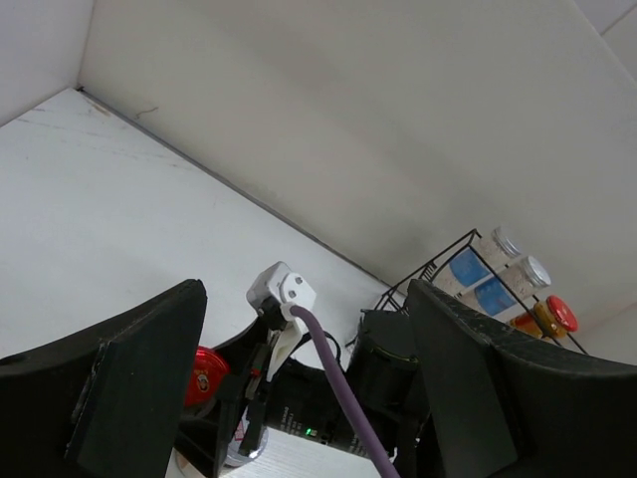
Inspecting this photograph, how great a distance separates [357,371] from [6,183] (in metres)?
0.48

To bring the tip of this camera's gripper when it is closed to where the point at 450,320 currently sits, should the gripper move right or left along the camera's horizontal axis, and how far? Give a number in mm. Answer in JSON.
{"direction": "right", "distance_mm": 41}

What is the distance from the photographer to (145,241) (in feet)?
1.78

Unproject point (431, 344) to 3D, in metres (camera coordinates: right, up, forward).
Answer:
(0.035, -0.031, 0.122)

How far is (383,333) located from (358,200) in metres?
0.51

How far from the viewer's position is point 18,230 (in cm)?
44.7

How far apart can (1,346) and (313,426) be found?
0.32 m

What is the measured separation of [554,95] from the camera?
607 mm

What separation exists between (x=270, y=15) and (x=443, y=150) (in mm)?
355

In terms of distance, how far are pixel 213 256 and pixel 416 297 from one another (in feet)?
1.67

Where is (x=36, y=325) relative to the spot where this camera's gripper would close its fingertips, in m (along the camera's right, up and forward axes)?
(-0.292, -0.068, 0.253)

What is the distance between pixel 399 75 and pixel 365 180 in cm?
19.7

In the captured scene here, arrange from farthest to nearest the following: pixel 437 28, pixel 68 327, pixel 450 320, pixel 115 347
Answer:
pixel 437 28 > pixel 68 327 > pixel 450 320 > pixel 115 347

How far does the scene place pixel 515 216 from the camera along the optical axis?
29.98 inches

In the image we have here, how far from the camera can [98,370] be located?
74 millimetres

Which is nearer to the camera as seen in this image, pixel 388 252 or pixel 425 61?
pixel 425 61

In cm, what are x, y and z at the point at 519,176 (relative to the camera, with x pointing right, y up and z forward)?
(36.0, 12.4, 70.3)

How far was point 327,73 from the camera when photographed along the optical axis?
60.9cm

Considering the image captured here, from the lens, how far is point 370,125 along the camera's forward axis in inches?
26.05

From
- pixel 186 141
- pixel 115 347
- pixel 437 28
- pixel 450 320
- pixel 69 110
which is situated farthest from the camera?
pixel 186 141

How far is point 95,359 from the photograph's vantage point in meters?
0.07

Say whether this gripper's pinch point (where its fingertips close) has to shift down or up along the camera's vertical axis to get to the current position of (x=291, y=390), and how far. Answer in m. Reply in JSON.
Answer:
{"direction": "down", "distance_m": 0.098}

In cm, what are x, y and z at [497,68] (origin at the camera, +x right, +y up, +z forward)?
(26.8, 26.8, 58.7)

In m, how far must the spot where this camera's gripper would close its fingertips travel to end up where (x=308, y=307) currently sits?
0.14

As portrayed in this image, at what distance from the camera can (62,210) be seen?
495 millimetres

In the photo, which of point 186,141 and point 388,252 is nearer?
point 186,141
